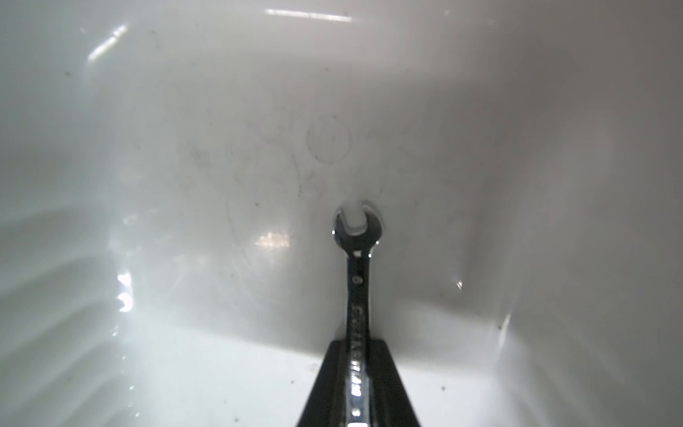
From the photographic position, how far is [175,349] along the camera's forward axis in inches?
3.69

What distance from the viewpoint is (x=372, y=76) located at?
6.3 cm

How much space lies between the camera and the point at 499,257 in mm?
79

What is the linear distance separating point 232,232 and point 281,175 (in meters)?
0.022

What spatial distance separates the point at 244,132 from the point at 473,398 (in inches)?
4.40

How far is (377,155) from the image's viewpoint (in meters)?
0.070

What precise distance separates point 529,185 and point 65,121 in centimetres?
11.8

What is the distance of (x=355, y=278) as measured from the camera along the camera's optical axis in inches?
3.22

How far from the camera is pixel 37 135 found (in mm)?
65

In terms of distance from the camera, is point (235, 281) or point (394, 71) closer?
point (394, 71)

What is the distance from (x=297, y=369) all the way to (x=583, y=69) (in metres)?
0.114

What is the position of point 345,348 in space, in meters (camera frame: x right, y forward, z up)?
(0.001, 0.087, -0.040)

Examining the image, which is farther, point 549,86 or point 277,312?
point 277,312

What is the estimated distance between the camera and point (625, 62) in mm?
59

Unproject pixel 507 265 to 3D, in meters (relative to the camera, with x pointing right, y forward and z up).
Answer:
(0.049, 0.080, -0.014)

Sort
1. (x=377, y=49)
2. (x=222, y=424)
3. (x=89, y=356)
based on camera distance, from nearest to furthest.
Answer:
(x=377, y=49), (x=89, y=356), (x=222, y=424)

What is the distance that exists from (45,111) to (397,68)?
0.280 feet

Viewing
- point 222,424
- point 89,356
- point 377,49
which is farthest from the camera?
point 222,424

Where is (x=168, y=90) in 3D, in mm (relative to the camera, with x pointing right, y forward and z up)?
(-42, 64, 28)

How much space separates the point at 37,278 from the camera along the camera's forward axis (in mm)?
65

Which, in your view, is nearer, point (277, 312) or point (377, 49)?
point (377, 49)

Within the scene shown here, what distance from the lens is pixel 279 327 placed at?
9.0 cm

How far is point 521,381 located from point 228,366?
0.101 metres
